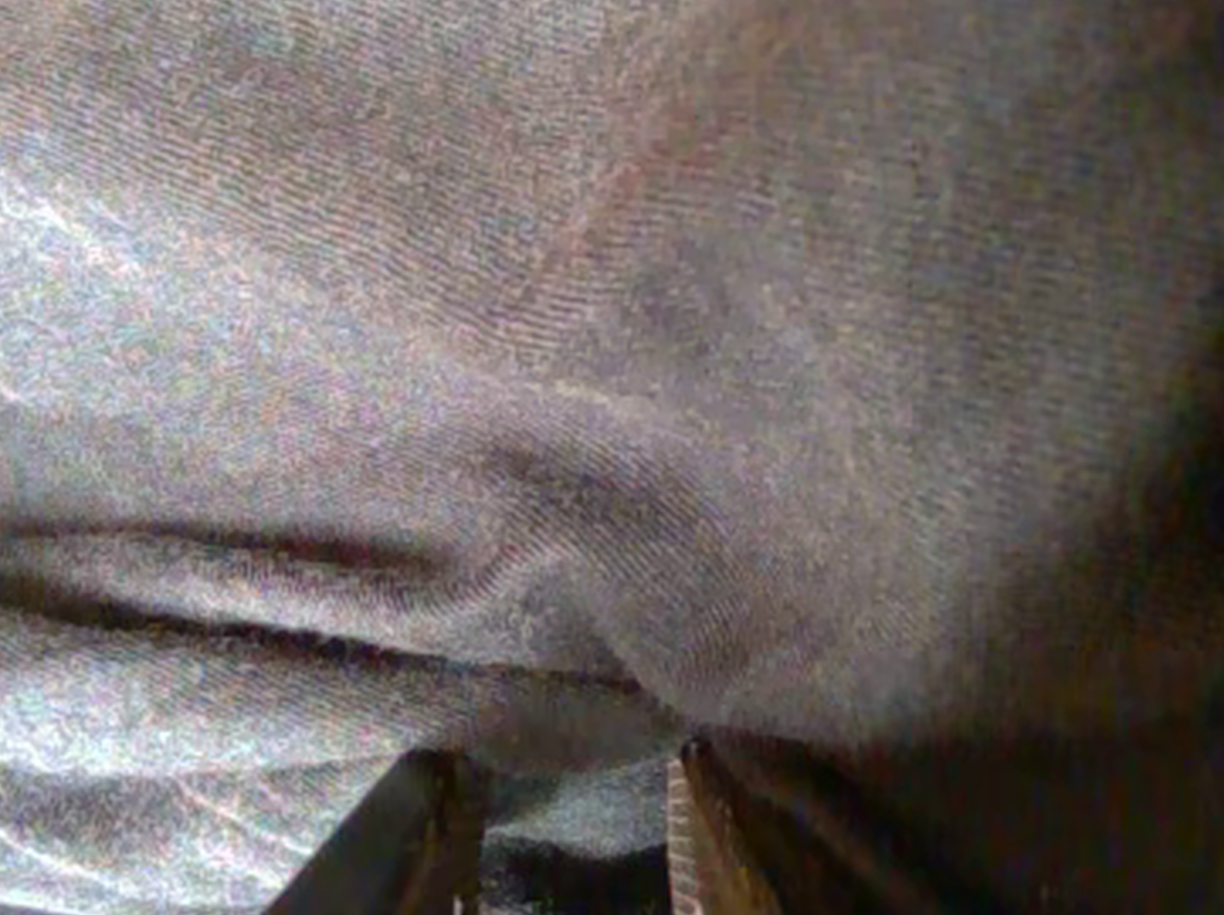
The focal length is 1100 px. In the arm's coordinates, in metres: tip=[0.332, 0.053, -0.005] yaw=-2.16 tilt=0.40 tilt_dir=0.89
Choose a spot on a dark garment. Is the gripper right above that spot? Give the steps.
Dark garment: at (544, 306)
Where the gripper would land: (577, 787)
Gap right in the picture ≈ -0.004 m
Gap up in the picture ≈ 0.043 m
Picture right, in the arm's axes = (cos(yaw), sin(yaw)) = (cos(-2.16), sin(-2.16)) = (-0.556, -0.831)
Picture up, in the arm's axes = (-sin(yaw), cos(yaw)) = (0.831, -0.556)
Move = gap right × picture right + gap up × picture up = -0.004 × (-0.556, -0.831) + 0.043 × (0.831, -0.556) = (0.038, -0.021) m
Target = tip + move = (0.332, 0.053) + (0.038, -0.021) = (0.370, 0.032) m
Length of the move = √(0.038² + (-0.021)²) = 0.043 m
Lined up (within 0.02 m)? 0.043 ≥ 0.02, so no
